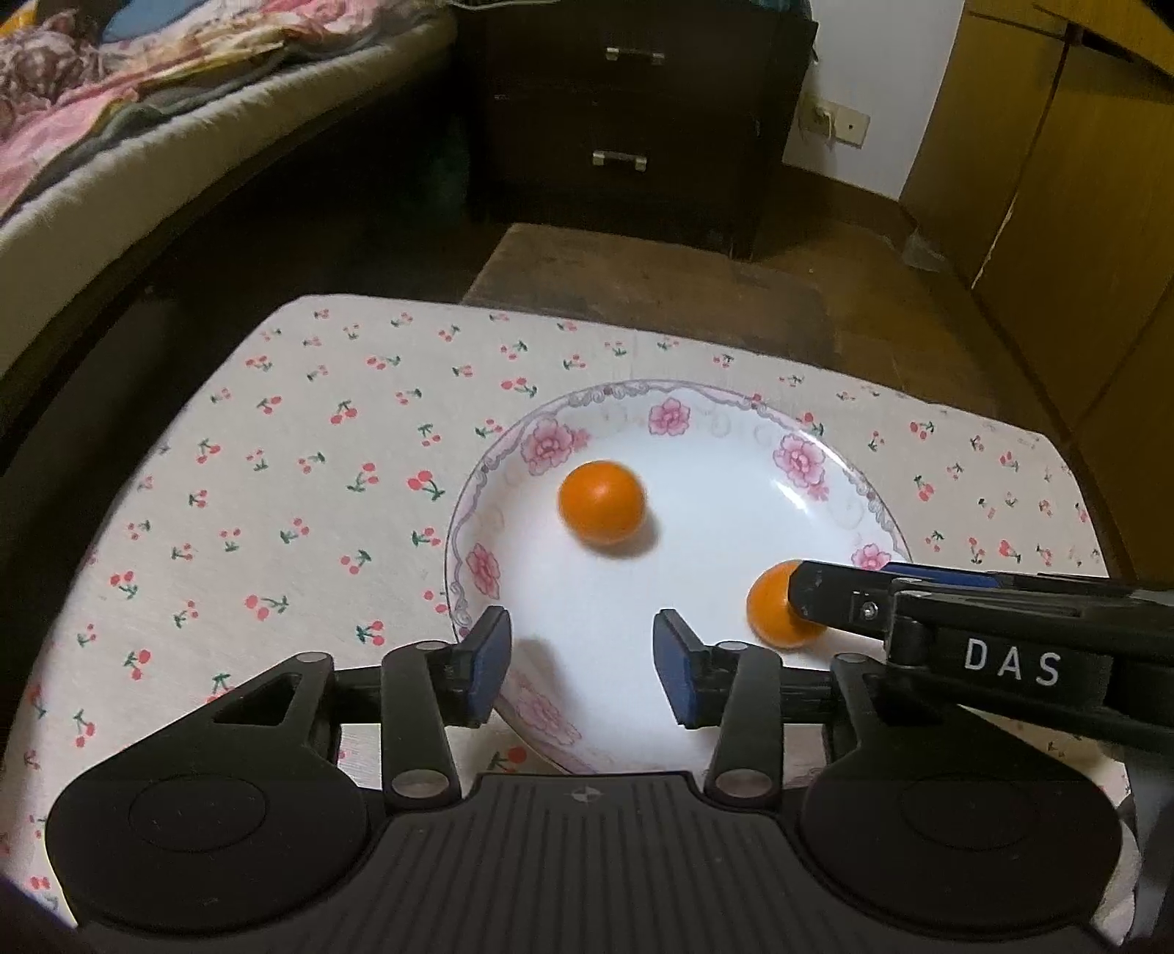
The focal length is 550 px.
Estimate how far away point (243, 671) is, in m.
0.177
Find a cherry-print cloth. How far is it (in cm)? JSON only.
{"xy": [283, 525], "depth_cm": 22.0}
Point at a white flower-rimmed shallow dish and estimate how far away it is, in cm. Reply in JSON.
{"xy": [743, 492], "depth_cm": 25.0}
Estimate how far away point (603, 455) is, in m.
0.247
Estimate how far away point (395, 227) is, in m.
0.652
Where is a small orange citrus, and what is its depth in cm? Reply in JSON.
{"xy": [601, 494], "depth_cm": 20.8}
